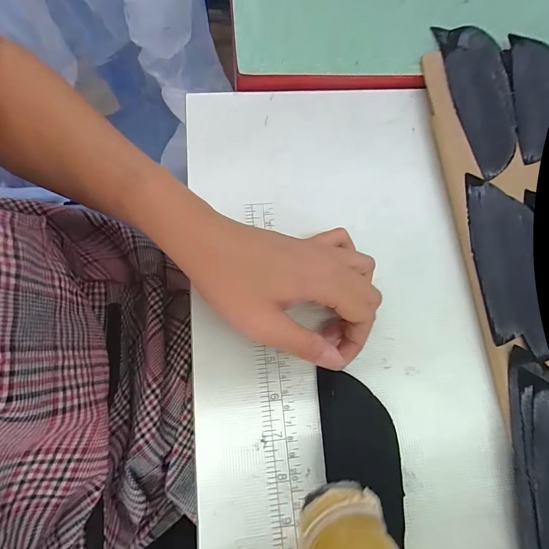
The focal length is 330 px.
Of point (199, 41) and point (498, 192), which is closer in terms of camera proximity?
point (498, 192)

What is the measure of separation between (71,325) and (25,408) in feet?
0.199

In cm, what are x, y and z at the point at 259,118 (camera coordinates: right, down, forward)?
(-1.3, -14.0, 29.3)

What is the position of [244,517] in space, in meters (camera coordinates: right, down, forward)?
(-0.019, 0.156, 0.209)

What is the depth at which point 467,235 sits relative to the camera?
0.261m

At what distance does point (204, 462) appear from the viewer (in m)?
0.216

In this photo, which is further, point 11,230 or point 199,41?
point 199,41

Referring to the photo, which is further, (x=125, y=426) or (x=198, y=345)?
(x=125, y=426)

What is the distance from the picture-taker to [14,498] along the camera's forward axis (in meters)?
0.197

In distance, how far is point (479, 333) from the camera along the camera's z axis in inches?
9.59

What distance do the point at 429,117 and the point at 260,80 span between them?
0.512ft

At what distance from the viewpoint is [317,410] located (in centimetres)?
22.9

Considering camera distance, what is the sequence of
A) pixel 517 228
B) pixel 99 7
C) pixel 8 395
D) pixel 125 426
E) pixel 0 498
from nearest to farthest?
pixel 8 395 < pixel 0 498 < pixel 517 228 < pixel 125 426 < pixel 99 7

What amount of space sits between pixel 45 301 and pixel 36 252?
0.033 meters

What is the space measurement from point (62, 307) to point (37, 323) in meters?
0.026

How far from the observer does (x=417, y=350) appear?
0.801 feet

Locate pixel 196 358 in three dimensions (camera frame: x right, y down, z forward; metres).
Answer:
(-0.055, 0.059, 0.232)

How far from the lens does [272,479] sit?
0.216 metres

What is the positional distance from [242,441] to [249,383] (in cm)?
3.7

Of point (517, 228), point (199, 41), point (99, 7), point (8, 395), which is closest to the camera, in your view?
point (8, 395)

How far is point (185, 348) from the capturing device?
1.003 ft

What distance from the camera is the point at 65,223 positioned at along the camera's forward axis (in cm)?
33.3

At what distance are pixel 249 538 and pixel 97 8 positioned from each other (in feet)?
2.571
